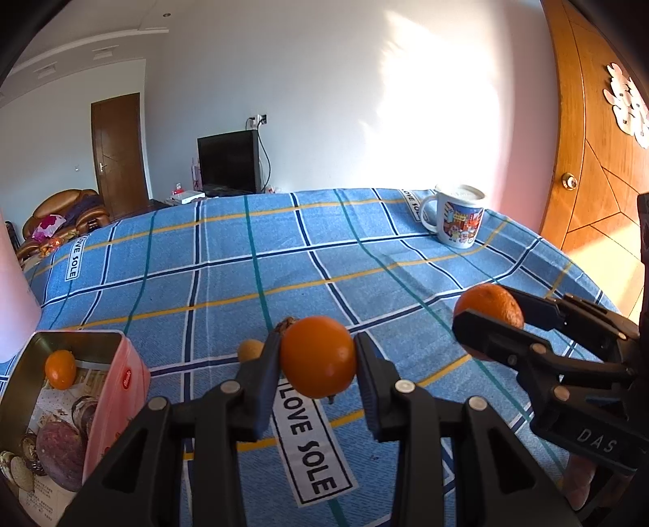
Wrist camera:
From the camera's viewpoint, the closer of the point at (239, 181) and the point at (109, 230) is the point at (109, 230).
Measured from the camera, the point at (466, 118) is 74.6cm away.
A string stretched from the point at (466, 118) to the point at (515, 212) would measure 45.5cm.
